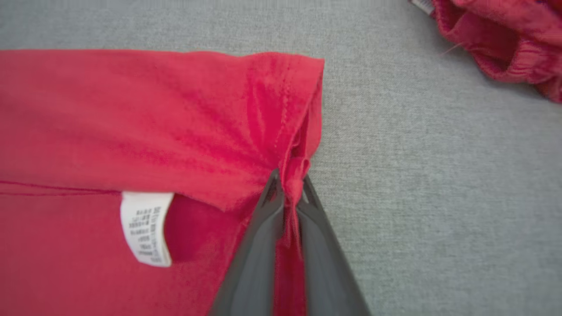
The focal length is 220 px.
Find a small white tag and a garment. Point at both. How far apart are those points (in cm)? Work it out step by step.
Small white tag: pixel (145, 206), depth ≈ 9.2 cm
Garment: pixel (125, 120), depth ≈ 10.9 cm
Difference in the image plane ≈ 4.5 cm
Depth difference = 10.9 - 9.2 = 1.7 cm
Total distance = √(difference in the image plane² + depth difference²) = √(4.5² + 1.7²) = 4.8 cm
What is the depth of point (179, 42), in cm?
13.6
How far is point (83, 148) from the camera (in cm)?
10.4
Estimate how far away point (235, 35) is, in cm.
14.1
